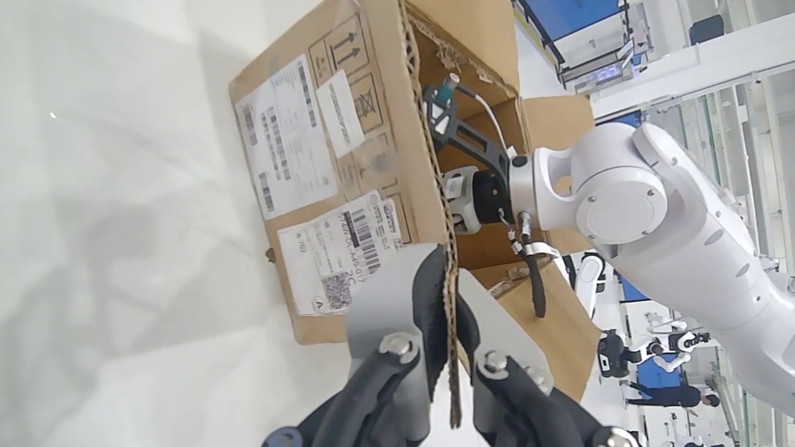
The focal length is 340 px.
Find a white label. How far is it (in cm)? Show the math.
Position in the image: (289, 158)
Edges: (270, 79), (301, 207)
Size in the image = √((301 − 270)² + (207 − 79)²) = 132 px
Physical size ≈ 9.7 cm
Depth = focal length × physical size / size in the image = 340 × 9.7 / 132 = 25.0 cm
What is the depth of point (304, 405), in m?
0.303
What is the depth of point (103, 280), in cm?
20.0
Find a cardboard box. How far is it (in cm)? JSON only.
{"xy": [334, 129], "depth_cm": 21.8}
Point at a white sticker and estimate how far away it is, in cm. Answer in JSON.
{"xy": [330, 255], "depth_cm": 24.7}
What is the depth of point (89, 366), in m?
0.189
